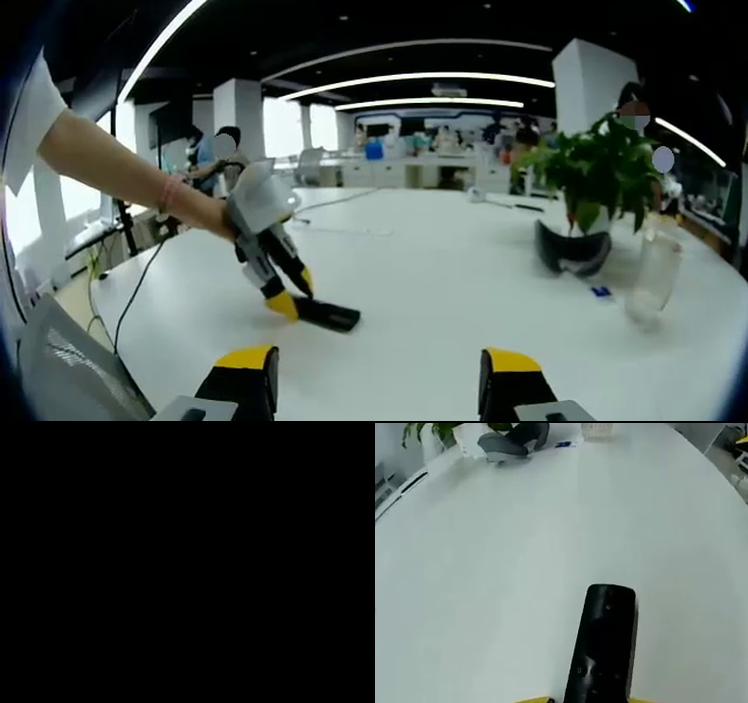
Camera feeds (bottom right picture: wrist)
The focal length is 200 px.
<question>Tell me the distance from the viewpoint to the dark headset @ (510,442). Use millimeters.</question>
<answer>Around 333 mm</answer>
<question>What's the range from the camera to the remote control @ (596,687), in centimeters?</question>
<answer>Around 9.6 cm</answer>
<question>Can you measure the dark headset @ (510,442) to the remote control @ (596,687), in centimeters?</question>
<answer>Around 40.8 cm</answer>
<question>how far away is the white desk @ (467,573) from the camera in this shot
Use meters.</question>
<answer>Around 0.199 m</answer>
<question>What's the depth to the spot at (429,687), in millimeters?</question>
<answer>Around 126 mm</answer>
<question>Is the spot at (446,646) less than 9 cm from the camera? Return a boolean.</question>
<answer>False</answer>
